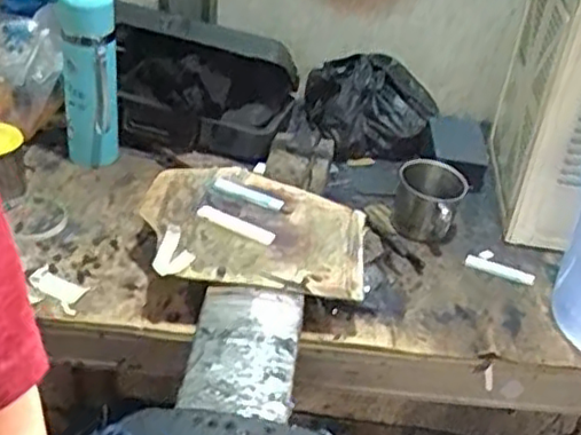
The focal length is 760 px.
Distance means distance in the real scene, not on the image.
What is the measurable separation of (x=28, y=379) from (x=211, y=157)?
0.652m

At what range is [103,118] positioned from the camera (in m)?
0.953

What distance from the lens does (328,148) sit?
99.3cm

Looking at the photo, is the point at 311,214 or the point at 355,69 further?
the point at 355,69

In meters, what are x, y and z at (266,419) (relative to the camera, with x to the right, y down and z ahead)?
(-0.020, 0.168, 0.632)

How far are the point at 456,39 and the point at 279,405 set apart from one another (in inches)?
26.83

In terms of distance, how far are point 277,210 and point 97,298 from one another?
210 mm

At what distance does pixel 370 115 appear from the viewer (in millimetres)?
1028

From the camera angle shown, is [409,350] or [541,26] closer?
[409,350]

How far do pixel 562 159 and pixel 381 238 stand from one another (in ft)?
0.726

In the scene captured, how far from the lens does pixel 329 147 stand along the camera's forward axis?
99.4cm

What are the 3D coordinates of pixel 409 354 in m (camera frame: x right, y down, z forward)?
(0.120, 0.138, 0.762)

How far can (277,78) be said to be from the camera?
3.186 ft

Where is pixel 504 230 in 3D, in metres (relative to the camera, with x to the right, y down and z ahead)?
(0.266, 0.016, 0.930)

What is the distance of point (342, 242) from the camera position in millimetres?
807

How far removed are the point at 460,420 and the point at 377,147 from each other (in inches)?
28.15

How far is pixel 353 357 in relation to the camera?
0.773m

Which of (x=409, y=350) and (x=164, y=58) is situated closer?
(x=409, y=350)

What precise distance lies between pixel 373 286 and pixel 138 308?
253 millimetres

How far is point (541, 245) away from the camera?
0.902 m

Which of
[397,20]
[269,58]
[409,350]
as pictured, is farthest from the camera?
[397,20]

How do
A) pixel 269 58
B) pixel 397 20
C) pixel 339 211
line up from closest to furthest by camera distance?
pixel 339 211
pixel 269 58
pixel 397 20

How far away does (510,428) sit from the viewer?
61.81 inches
